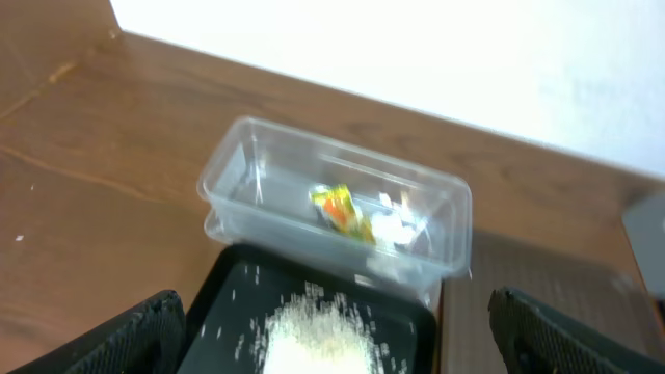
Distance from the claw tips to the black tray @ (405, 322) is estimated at 0.37 metres.
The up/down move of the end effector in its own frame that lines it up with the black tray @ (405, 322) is 0.27 metres down.
